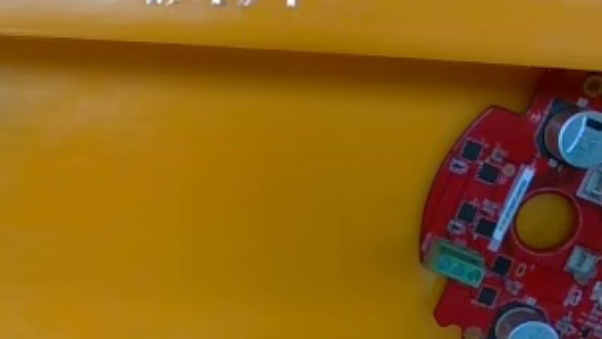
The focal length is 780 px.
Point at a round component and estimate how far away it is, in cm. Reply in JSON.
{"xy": [577, 137], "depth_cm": 21.6}
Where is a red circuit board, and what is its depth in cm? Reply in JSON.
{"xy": [480, 173], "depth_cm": 23.6}
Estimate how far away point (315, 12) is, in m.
0.162
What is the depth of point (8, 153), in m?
0.232
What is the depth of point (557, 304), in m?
0.245
